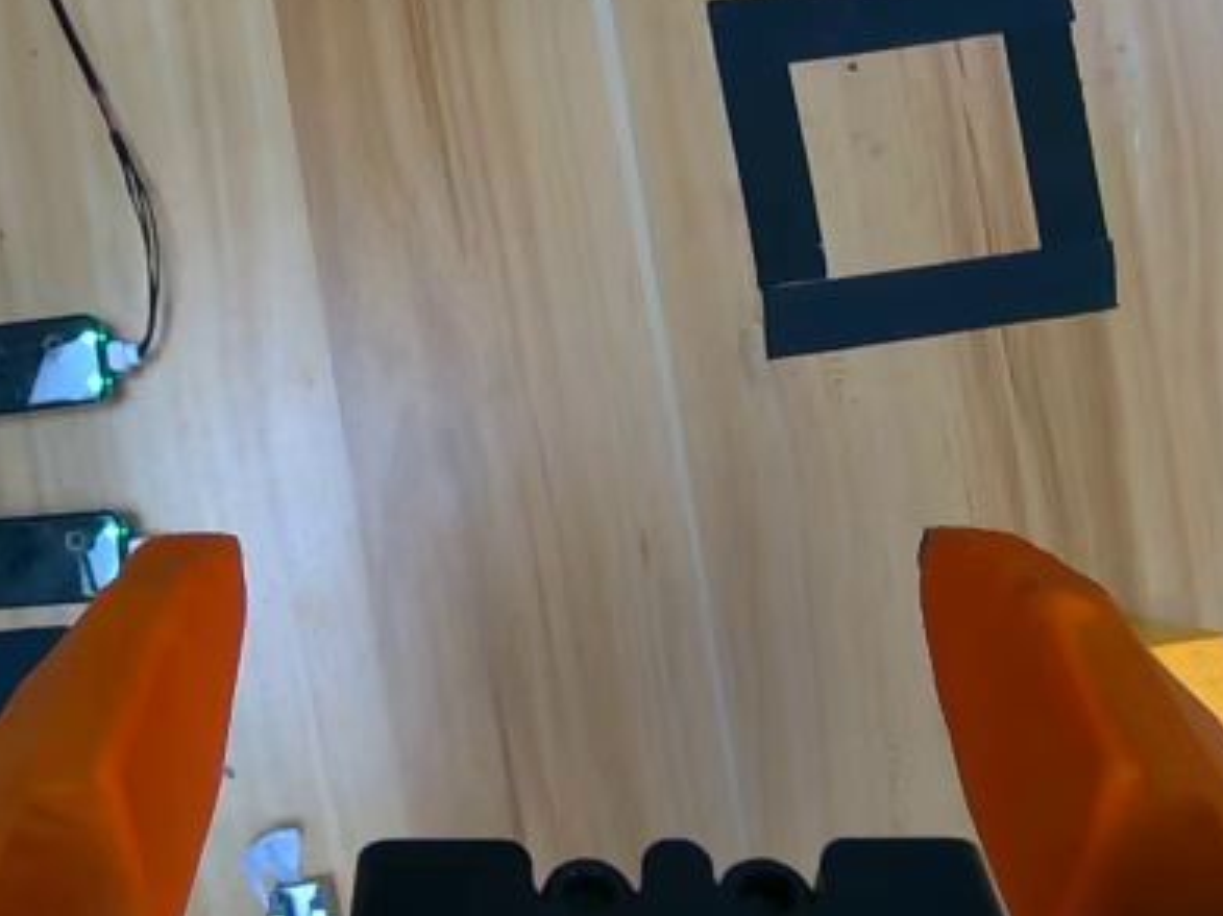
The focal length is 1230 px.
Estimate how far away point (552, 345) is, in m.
0.338
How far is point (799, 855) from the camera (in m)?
0.343
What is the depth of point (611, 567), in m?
0.339
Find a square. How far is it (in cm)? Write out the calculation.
Pixel: (936, 298)
Opposite edges: (738, 181), (1091, 128)
Size in pixels = sqrt((1091 - 738)**2 + (181 - 128)**2) = 357 px
Real size ~ 10.3 cm
Depth = focal length * real size / size in pixels = 1230 * 10.3 / 357 = 35.5 cm
